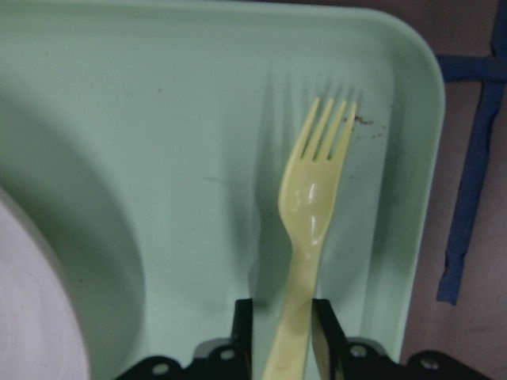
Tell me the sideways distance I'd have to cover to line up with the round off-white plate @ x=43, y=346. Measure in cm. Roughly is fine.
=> Left 11 cm.
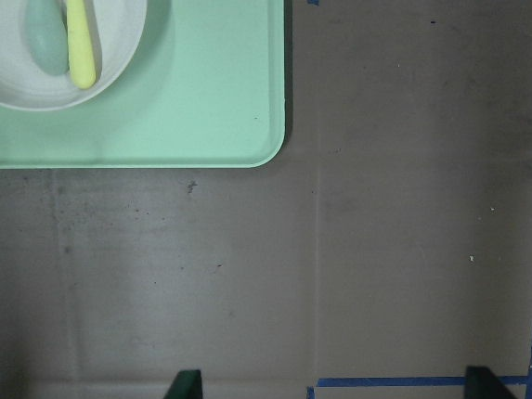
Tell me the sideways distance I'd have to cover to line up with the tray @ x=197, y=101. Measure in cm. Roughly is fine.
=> Left 11 cm.
